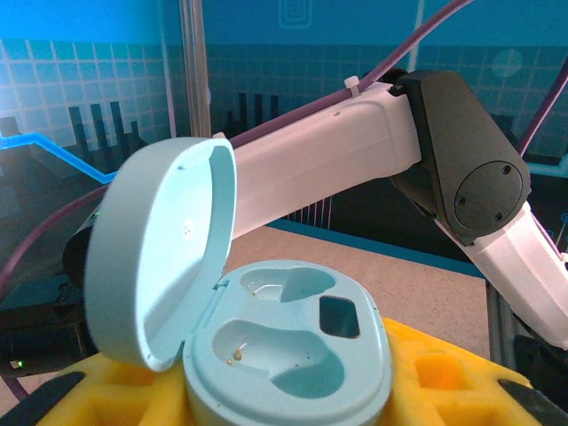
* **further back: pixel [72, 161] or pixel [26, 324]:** Pixel [72, 161].
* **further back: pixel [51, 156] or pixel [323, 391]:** Pixel [51, 156].
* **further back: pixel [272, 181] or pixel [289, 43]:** Pixel [289, 43].
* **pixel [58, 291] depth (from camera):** 251 mm.
